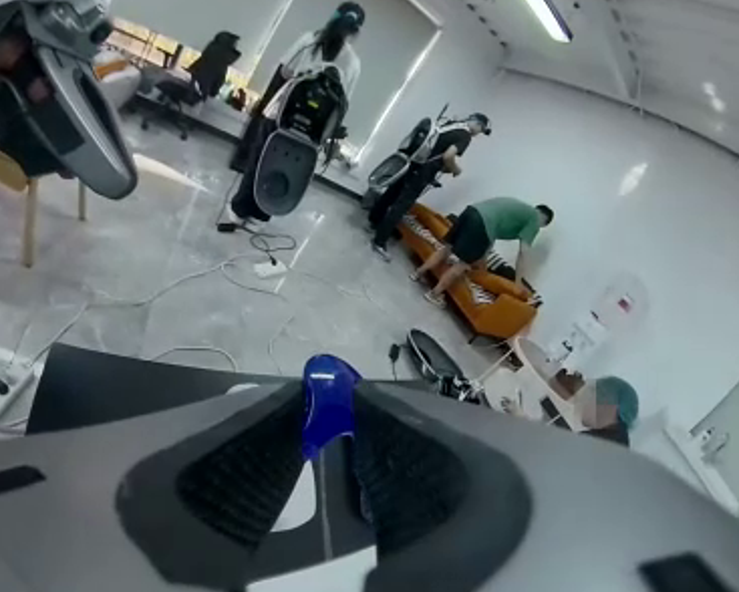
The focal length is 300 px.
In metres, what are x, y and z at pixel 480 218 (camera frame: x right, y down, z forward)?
(0.946, -0.627, 2.462)

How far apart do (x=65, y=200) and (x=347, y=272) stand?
185.6 centimetres

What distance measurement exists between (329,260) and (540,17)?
8.321 feet

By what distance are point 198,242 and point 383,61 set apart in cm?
290.7

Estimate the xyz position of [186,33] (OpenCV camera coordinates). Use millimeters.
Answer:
(-1757, -2476, 1912)

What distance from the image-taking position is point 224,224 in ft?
5.60

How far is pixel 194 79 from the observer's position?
1940 mm

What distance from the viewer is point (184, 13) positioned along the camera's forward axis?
1774 millimetres

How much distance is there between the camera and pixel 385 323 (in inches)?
83.62

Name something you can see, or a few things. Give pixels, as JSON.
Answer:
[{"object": "blue cap", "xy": [327, 405]}]

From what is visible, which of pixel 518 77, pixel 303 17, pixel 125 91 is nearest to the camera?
pixel 125 91

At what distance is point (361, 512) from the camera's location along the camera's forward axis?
27.4cm

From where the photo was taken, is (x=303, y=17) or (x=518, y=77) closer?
(x=303, y=17)

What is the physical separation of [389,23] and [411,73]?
0.65m

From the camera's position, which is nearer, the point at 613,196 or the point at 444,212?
the point at 613,196

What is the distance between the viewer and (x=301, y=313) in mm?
1663

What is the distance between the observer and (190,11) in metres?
1.78

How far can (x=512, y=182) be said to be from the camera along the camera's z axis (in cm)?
309.0
